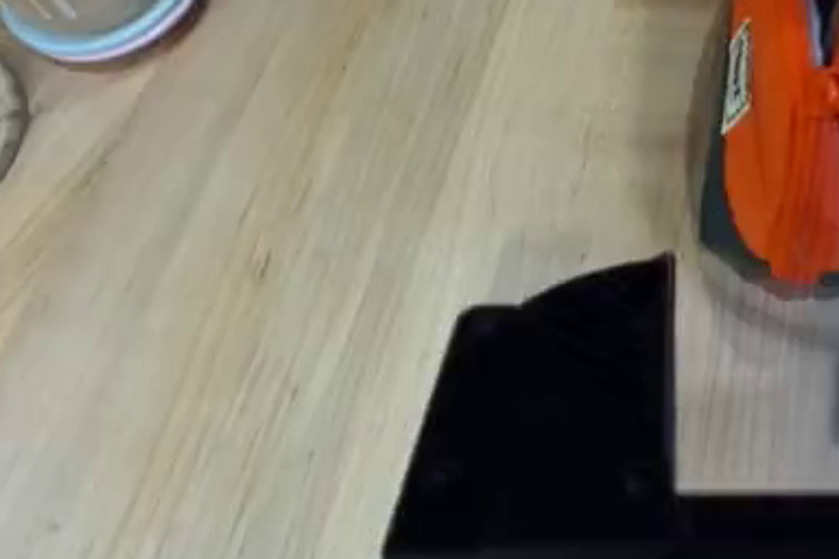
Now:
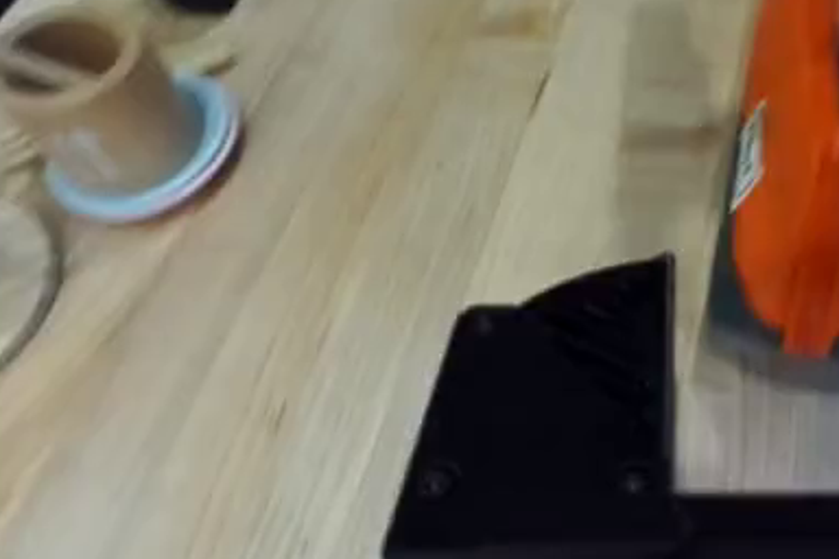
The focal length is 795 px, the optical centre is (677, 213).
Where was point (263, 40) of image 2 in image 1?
out of view
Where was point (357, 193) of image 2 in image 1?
[336, 41]
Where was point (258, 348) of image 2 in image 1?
[239, 198]
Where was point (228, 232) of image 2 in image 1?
[201, 78]
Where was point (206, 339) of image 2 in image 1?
[184, 188]
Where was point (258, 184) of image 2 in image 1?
[231, 29]
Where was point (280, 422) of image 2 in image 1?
[265, 273]
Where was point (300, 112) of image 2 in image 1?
out of view
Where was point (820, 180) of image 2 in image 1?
moved
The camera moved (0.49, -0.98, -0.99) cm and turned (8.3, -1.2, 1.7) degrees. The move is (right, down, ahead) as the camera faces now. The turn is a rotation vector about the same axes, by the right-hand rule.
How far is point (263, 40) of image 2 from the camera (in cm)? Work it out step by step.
In image 1: out of view, so can't triangulate
Depth by eye ~ 41.3 cm
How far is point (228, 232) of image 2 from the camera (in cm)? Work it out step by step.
In image 1: (201, 78)
Lens distortion: small
With the camera's turn undone = (201, 78) rotated by (-8.3, 1.2, -1.7) degrees = (227, 209)
Disparity in y = 209 - 232 = -23 px
Pixels from centre = 209 - 213 = -4 px
Depth = (focal length * move down - pixels from centre * move ahead) / disparity = (795 * (-0.98) - (-4) * (-0.99)) / (-23) = (-779.1 - 3.96) / (-23) = -783.06 / (-23) = 34.0 cm
